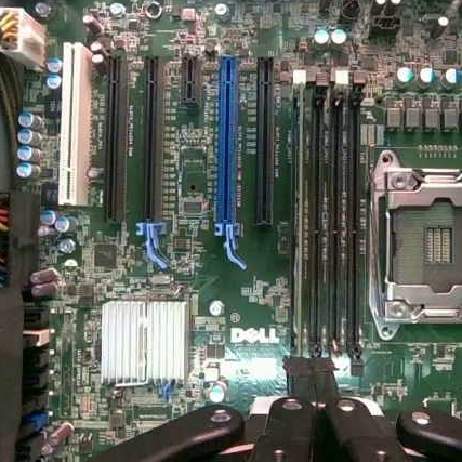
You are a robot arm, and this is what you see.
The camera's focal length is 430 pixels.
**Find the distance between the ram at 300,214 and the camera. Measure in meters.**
0.234 m

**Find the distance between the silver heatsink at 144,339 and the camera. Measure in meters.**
0.225 m

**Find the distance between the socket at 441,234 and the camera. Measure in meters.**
0.235 m

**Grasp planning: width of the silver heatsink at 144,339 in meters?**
0.045 m

